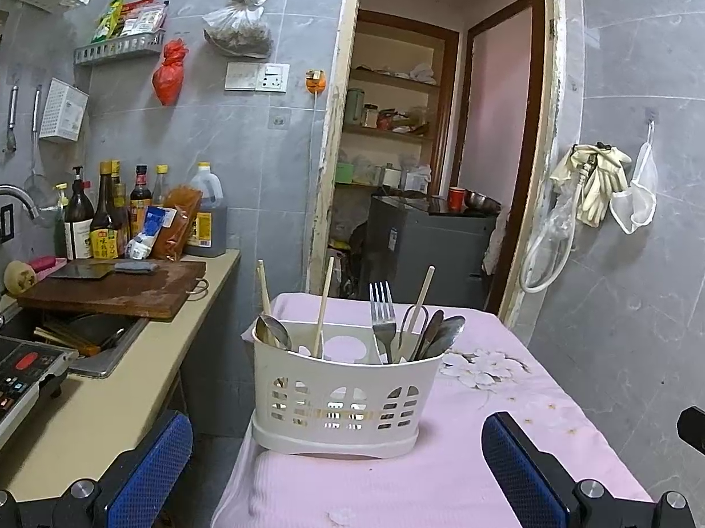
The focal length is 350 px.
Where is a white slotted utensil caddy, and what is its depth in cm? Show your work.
Location: (360, 406)
Edge pixels: (255, 386), (429, 394)
Size in pixels = √((429 − 255)² + (394 − 386)²) = 174 px
Real size ≈ 17.3 cm
Depth = focal length × real size ÷ size in pixels = 350 × 17.3 ÷ 174 = 34.8 cm
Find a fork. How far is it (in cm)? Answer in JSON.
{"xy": [382, 324], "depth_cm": 36.7}
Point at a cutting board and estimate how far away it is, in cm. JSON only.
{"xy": [157, 295], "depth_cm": 57.2}
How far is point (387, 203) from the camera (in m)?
1.556
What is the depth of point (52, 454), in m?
0.257
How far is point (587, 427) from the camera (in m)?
0.421
